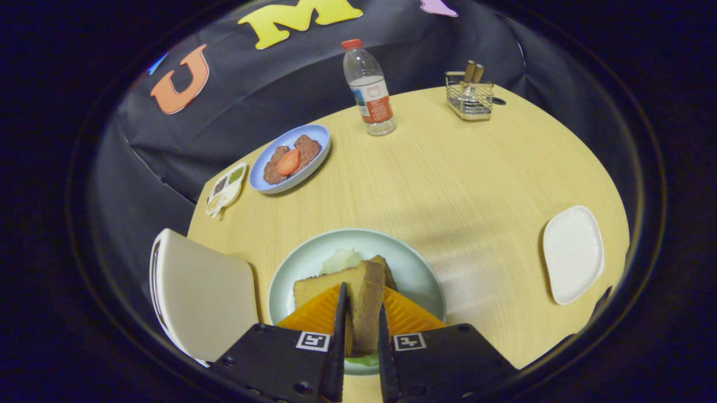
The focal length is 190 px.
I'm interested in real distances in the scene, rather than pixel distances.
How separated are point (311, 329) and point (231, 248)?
1.051 ft

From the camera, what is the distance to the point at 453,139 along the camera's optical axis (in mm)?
289

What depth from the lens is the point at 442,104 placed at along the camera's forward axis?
1.197 feet

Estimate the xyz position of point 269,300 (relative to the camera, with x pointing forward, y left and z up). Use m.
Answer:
(0.176, 0.111, -0.139)

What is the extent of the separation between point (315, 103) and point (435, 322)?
682 mm

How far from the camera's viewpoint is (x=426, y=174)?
0.262 m

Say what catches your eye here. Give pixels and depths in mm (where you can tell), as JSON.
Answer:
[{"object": "white tray", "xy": [573, 253]}, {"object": "pale green plate", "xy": [419, 272], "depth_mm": 170}, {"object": "wire basket", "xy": [469, 96]}, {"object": "water bottle", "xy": [369, 88]}, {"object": "tabletop", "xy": [451, 186], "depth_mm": 236}]

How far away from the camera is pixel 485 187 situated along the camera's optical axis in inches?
8.48

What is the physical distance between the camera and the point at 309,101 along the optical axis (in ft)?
1.725

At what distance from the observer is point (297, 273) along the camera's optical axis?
21.5 cm

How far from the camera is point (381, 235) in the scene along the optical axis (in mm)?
196

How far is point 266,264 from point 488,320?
0.314 metres

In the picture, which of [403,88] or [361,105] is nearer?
[361,105]

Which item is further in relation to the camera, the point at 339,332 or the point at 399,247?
the point at 399,247

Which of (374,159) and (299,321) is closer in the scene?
(299,321)

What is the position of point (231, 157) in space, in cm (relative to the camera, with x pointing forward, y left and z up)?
(60.0, 51.5, 20.8)

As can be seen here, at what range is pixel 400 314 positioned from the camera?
0.297ft

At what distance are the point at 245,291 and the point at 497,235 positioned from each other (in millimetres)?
334
